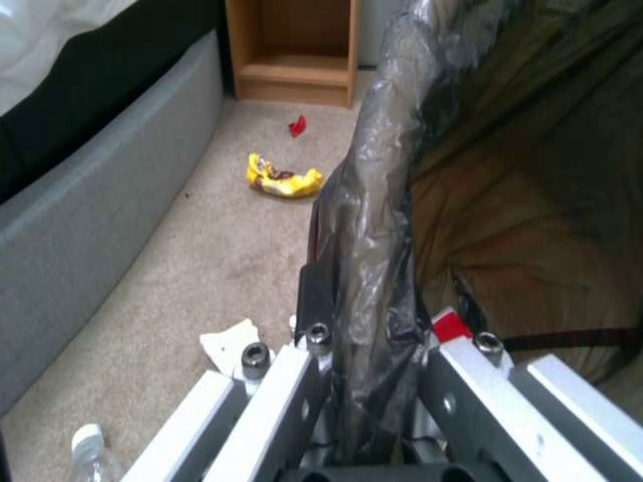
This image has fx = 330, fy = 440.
How much further away from here is the surface at x=281, y=96 than the surface at x=110, y=102? Answer in mm. Tell me briefly. 513 mm.
How much further away from here is the surface at x=195, y=59 than the surface at x=64, y=106? Answer in mm. Tell me briefly. 310 mm.
how far apart the surface at x=19, y=62 and the surface at x=195, y=59
Answer in mm. Tell me briefly. Estimated: 435 mm.
Tell me the distance between the camera and the surface at x=16, y=306. Answer in mm. Tell me briefly. The camera is 409 mm from the surface at x=16, y=306.
Estimate the true distance between the surface at x=64, y=106 and the surface at x=23, y=444. Answer in mm. Tell me briefly. Looks like 348 mm.
The surface at x=23, y=444 — depth? Answer in mm. Tell me briefly. That's 410 mm.
distance camera the surface at x=19, y=62
Answer in mm. Tell me briefly. Approximately 390 mm.
